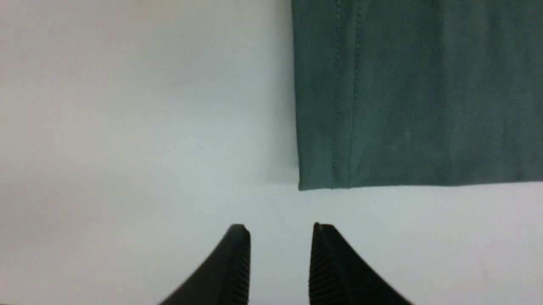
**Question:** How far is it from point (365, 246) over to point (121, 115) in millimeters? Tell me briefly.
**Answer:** Estimated: 119 mm.

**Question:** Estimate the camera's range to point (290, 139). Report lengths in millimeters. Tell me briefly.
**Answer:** Somewhere near 151 mm.

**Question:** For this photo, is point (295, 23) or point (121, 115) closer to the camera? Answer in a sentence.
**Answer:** It's point (295, 23).

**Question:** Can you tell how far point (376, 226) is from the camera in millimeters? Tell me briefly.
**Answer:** Around 165 mm.

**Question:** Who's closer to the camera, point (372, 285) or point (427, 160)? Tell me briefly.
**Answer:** Going with point (372, 285).

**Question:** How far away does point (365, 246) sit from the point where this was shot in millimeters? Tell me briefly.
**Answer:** 171 mm, roughly.

